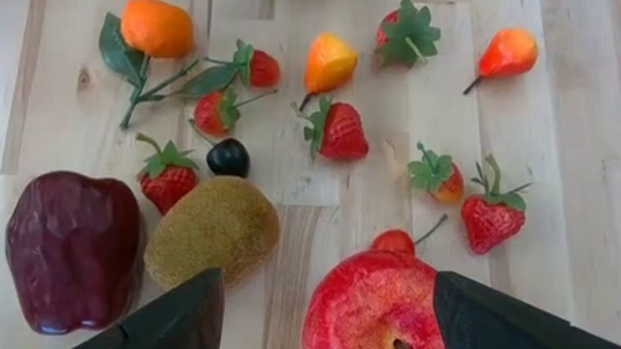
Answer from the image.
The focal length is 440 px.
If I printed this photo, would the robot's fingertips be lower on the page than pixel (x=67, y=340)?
No.
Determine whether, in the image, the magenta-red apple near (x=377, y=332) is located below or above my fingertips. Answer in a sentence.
The magenta-red apple near (x=377, y=332) appears below the fingertips in the image.
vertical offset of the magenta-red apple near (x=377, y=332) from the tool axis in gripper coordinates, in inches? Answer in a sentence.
Go 2.2 inches down.
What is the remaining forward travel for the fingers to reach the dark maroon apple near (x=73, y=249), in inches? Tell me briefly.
3.6 inches ahead.
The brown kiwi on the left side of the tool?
Yes
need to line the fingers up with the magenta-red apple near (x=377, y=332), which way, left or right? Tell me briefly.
Easy: right.
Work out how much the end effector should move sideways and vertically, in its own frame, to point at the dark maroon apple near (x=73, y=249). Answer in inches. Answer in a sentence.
Move 4.5 inches left and 1.3 inches down.
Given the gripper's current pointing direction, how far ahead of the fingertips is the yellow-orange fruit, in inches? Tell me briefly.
Approx. 6.9 inches.
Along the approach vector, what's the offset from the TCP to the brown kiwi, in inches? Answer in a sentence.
That'd be 3.9 inches.
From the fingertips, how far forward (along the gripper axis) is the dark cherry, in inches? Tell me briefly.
About 6.0 inches.
